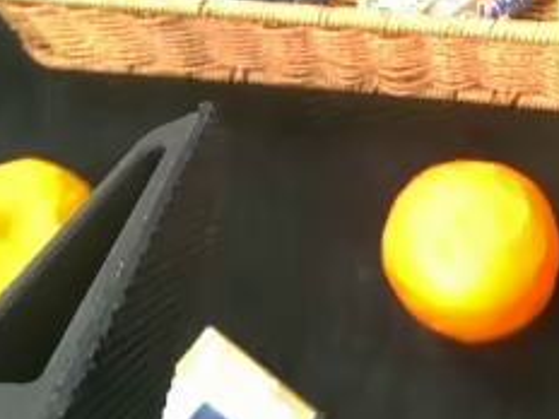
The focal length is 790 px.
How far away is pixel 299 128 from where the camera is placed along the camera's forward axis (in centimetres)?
39.4

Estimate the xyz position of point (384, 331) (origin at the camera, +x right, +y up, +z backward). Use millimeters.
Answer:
(47, -54, -345)

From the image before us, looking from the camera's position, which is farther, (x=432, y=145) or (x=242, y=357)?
(x=432, y=145)

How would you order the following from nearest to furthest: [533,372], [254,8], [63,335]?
[63,335]
[533,372]
[254,8]

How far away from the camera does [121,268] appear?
0.10m

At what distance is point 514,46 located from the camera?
0.32m

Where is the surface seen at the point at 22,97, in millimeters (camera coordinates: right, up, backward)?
(-130, 59, -443)

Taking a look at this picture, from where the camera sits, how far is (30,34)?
1.369 feet

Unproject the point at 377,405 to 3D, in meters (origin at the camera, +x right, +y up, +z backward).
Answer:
(0.042, -0.083, -0.335)

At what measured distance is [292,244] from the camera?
372 mm

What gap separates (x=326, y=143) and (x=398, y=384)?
122 mm

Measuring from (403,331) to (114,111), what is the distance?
19.0 centimetres

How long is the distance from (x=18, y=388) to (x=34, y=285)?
15 millimetres

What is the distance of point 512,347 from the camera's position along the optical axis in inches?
12.84

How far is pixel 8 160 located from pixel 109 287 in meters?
0.36

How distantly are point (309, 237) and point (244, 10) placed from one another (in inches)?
4.17

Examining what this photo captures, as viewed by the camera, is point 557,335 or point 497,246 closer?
point 497,246

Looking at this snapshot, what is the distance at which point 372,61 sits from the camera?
0.36 metres

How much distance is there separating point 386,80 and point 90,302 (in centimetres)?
29.9

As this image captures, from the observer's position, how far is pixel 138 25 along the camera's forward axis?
38.2cm

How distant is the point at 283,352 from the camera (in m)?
0.35

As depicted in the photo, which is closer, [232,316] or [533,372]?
[533,372]

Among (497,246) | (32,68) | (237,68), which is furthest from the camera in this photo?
(32,68)
